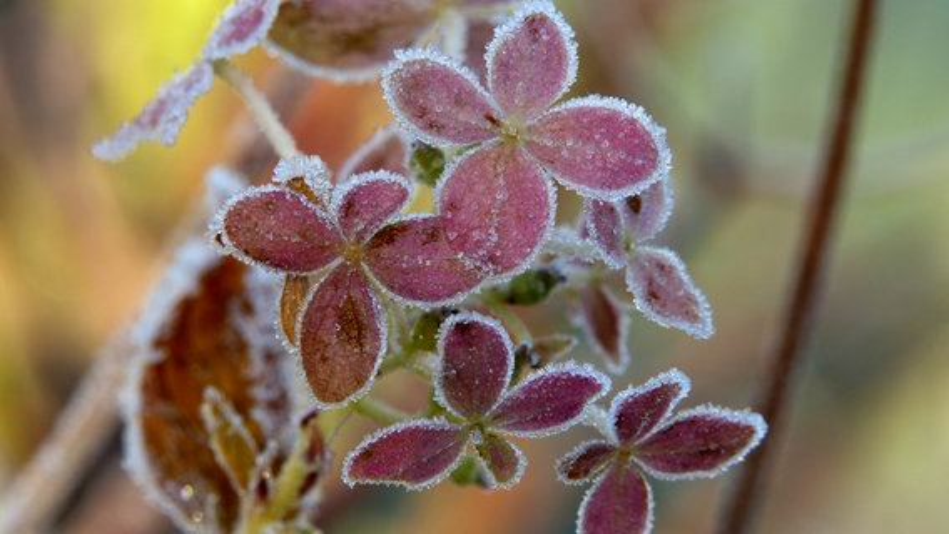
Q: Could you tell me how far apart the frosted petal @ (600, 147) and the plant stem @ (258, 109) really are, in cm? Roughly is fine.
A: 5
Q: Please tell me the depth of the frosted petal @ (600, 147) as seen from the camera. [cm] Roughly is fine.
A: 20
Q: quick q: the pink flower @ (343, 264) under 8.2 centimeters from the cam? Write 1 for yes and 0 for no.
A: 0
